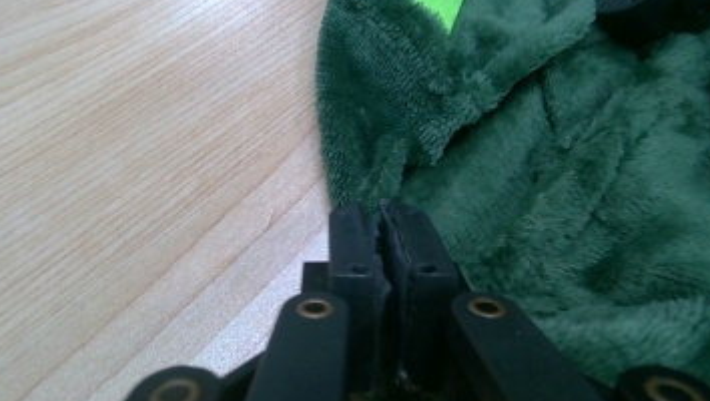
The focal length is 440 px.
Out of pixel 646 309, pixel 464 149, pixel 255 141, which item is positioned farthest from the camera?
pixel 255 141

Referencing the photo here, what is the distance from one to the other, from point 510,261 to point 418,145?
0.033 m

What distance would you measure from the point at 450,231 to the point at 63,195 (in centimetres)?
10.3

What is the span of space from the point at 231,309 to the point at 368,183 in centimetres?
4.6

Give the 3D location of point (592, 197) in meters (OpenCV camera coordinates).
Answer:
(0.051, -0.001, 0.097)

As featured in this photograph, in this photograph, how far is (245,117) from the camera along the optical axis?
0.429 ft

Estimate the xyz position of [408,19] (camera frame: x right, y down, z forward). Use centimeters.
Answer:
(1.3, -4.6, 11.4)

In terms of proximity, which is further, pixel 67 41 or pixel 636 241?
pixel 67 41

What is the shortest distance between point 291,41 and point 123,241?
3.24 inches

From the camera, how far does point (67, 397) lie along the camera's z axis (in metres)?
0.095

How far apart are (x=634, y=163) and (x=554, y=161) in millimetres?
16

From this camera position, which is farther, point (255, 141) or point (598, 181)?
point (255, 141)

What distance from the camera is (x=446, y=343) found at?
0.247 ft

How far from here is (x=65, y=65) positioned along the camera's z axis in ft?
0.438

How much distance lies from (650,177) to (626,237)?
0.015 meters

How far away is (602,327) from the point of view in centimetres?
8.3

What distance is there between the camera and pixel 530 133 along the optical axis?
4.30 inches

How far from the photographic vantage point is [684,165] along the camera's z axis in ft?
0.337

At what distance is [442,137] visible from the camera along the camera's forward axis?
0.103m

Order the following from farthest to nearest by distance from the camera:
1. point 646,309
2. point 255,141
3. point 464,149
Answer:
1. point 255,141
2. point 464,149
3. point 646,309

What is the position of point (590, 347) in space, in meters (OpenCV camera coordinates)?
(0.043, 0.027, 0.081)

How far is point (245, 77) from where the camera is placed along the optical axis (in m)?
0.137

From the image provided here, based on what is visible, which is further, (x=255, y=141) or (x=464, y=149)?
(x=255, y=141)
